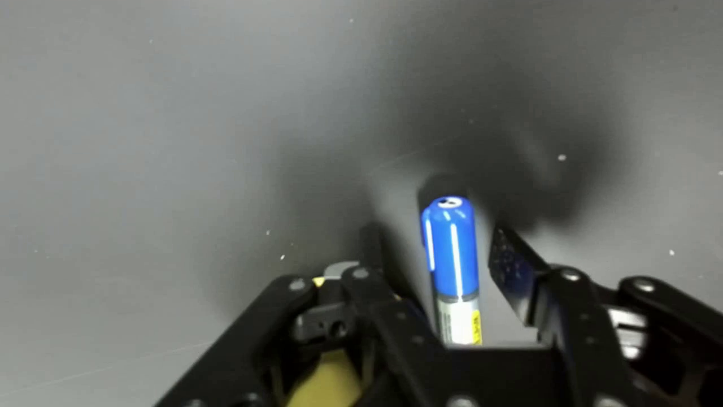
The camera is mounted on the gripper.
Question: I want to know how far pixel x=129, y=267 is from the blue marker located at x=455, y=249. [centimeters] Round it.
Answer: 16 centimeters

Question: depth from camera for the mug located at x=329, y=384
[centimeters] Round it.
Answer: 12 centimeters

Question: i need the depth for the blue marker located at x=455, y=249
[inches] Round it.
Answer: 7 inches

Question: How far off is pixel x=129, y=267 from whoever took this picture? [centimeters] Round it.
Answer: 20 centimeters

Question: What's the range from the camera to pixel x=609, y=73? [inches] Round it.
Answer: 6 inches

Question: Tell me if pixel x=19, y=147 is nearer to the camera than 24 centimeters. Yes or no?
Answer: yes

